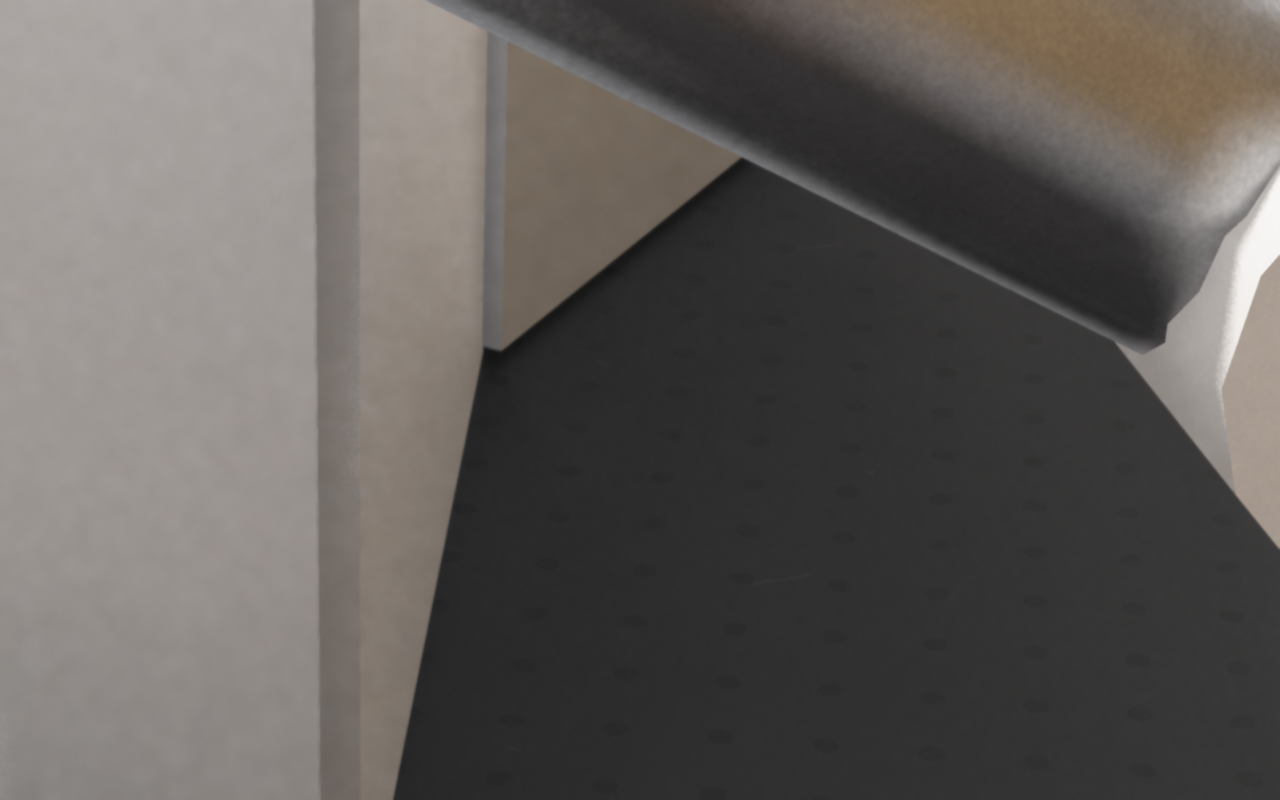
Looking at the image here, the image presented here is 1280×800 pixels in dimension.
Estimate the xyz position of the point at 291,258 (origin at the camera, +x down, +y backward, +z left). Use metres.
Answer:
(-0.025, -0.651, 0.063)

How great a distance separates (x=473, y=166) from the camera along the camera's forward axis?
35.45 inches

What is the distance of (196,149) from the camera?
2.105 ft

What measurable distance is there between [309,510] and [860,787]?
0.169 metres

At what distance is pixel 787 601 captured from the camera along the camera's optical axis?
856mm

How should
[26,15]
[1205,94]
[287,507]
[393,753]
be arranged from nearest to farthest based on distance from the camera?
1. [1205,94]
2. [26,15]
3. [287,507]
4. [393,753]

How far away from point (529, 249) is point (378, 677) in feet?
0.822

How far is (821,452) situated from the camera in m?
0.923

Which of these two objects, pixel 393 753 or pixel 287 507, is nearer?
pixel 287 507

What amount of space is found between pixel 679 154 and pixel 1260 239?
0.547 metres

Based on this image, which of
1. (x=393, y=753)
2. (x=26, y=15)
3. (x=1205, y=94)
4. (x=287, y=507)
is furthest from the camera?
(x=393, y=753)

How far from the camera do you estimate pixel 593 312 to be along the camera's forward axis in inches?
38.95

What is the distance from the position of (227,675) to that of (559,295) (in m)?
0.309

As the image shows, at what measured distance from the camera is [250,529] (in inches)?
26.66

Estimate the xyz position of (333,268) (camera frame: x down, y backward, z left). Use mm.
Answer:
(-24, -655, 55)

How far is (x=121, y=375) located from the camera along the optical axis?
2.177ft

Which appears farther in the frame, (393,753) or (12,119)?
(393,753)

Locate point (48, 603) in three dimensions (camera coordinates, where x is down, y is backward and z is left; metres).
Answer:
(0.039, -0.687, 0.112)

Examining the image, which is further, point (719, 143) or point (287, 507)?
point (287, 507)

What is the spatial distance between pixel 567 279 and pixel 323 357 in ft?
1.074

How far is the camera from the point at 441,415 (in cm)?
84.7

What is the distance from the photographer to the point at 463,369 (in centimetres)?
90.4

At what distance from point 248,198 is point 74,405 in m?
0.055
